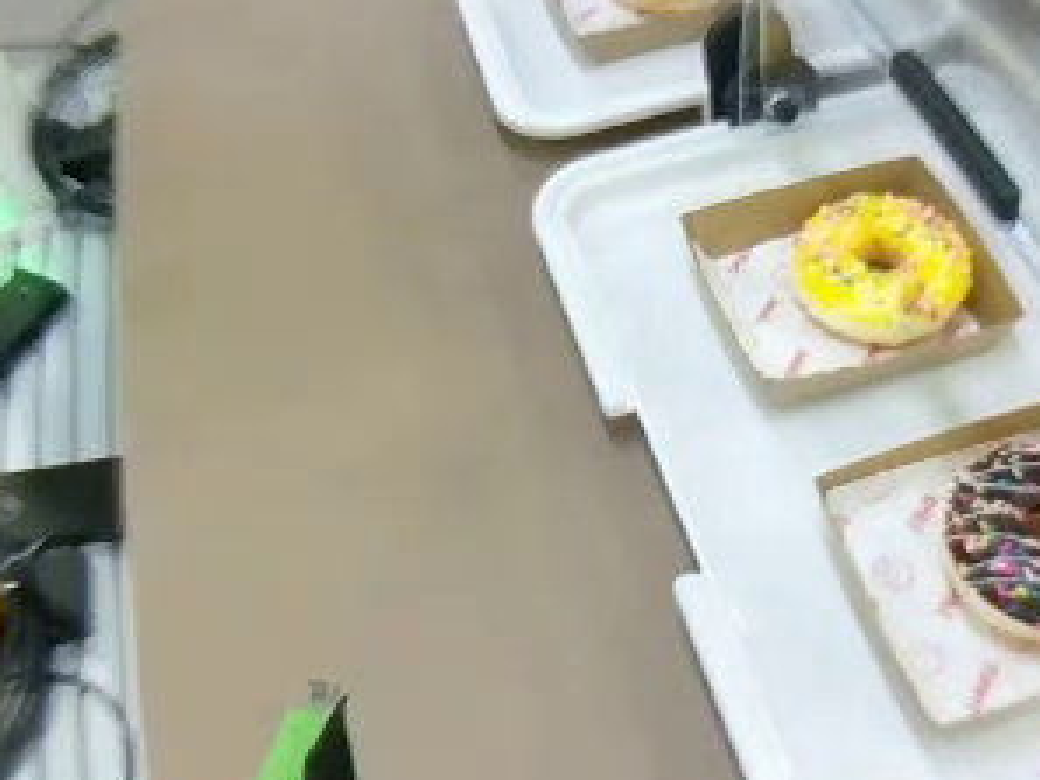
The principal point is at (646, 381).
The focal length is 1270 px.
Q1. Roughly where is the yellow donut relative to the camera, in m? Use x right, y down, z forward for the axes and give x, y, z.
A1. [0.122, -0.062, 0.655]

